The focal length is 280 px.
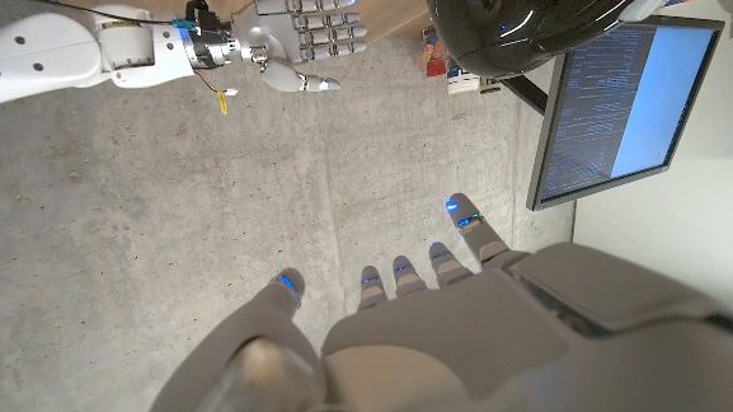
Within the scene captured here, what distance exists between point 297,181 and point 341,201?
183 millimetres

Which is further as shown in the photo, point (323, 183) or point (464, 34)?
point (323, 183)

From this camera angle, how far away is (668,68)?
2.461 ft

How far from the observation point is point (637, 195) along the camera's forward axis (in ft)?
5.886

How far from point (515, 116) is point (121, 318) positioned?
1836 mm

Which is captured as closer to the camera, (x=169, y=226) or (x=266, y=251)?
(x=169, y=226)

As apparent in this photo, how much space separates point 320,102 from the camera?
996 millimetres

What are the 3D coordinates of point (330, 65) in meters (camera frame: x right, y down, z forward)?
(-0.129, -0.451, 1.006)

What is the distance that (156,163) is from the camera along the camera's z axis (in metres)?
0.765

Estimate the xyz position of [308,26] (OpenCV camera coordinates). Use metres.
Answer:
(-0.091, -0.250, 0.436)

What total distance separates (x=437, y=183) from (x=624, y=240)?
145.7 centimetres

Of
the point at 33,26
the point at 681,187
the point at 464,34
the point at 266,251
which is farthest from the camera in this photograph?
the point at 681,187

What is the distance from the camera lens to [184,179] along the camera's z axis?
803 millimetres

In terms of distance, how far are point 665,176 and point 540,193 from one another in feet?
5.372

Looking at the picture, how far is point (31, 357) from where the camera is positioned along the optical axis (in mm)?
671

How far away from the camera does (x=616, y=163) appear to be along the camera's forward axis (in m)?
0.775

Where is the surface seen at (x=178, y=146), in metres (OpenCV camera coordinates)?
(-0.541, -0.155, 0.788)

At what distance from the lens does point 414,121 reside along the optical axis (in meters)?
1.220

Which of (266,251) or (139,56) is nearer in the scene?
(139,56)

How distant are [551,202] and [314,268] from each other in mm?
762

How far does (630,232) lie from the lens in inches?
72.68

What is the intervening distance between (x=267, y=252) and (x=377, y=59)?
0.777 metres

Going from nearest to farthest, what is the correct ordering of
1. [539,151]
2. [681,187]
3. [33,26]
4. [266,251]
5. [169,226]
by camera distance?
[33,26]
[539,151]
[169,226]
[266,251]
[681,187]
